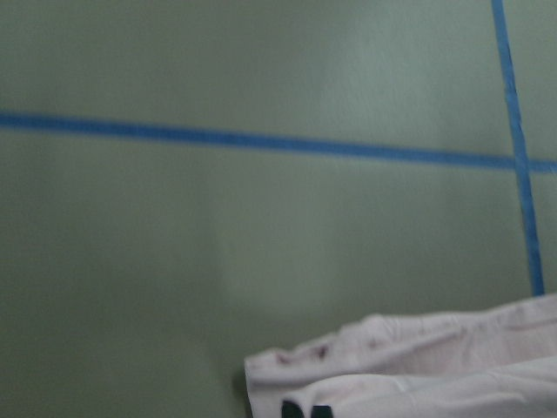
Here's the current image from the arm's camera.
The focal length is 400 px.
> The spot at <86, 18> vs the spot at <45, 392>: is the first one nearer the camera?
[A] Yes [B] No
B
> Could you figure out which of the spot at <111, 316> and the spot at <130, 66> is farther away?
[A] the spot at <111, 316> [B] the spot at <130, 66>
B
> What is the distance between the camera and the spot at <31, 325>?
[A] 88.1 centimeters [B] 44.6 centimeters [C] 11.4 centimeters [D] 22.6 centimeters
D
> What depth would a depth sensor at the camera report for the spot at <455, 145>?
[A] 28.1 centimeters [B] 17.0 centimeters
A
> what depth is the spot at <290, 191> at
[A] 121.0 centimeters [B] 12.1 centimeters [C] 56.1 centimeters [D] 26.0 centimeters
D
